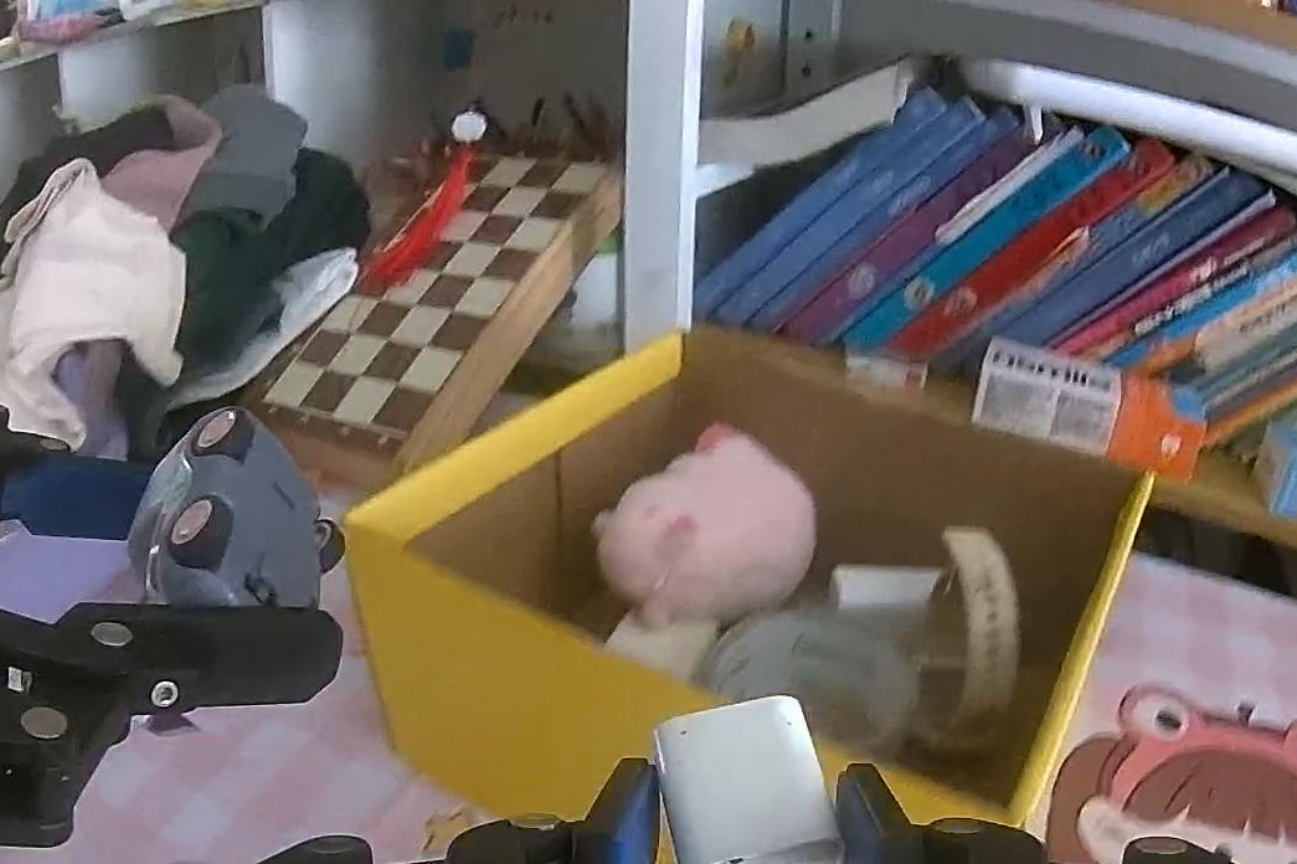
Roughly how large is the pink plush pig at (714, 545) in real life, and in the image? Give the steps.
Real size ≈ 7.5 cm
Edges: (660, 472), (762, 610)
Size in the image = √((762 - 660)² + (610 - 472)²) = 172 px
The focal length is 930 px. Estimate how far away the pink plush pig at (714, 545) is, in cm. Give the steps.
Distance = focal length × real size / size in the image = 930 × 7.5 / 172 = 40.6 cm
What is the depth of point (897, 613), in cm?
40.4
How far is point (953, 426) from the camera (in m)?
0.397
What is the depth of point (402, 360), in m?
0.520
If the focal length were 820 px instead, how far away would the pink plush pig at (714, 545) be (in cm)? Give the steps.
Distance = focal length × real size / size in the image = 820 × 7.5 / 172 = 35.8 cm
